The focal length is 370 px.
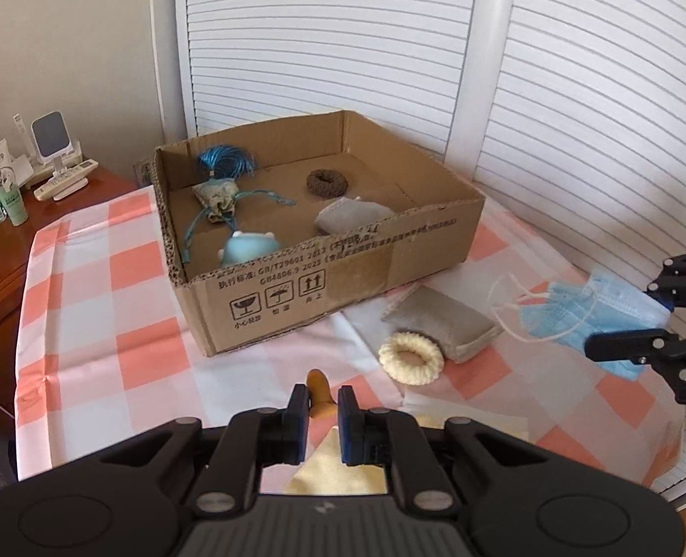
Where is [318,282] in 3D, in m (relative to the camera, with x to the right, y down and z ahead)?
(-0.017, 0.003, 0.259)

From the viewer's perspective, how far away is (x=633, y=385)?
0.821 feet

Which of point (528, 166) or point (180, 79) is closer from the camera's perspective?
point (528, 166)

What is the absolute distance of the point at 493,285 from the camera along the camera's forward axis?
0.334 meters

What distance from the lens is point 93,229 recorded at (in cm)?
35.9

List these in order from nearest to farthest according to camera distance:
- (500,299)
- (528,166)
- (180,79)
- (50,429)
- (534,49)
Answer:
(50,429)
(500,299)
(534,49)
(528,166)
(180,79)

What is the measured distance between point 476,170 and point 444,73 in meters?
0.161

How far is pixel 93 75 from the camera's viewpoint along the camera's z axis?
2.128 ft

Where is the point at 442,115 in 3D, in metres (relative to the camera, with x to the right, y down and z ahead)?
(0.159, -0.261, 0.534)

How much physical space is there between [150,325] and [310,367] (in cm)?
13.8

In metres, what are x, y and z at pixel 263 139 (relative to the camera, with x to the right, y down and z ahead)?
(-0.095, -0.172, 0.423)

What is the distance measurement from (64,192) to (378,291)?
597 mm

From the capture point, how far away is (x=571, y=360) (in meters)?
0.274

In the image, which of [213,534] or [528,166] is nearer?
[213,534]

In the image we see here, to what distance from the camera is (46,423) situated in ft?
0.624

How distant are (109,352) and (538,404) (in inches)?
13.34

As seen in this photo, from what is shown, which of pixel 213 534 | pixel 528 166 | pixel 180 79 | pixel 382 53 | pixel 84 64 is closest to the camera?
pixel 213 534

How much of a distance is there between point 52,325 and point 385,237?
0.975 feet

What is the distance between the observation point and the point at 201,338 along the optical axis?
237 mm

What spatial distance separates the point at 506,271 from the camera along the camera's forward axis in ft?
1.150

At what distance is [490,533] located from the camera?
46 mm

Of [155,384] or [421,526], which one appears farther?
[155,384]

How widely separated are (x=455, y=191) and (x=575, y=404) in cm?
21.5
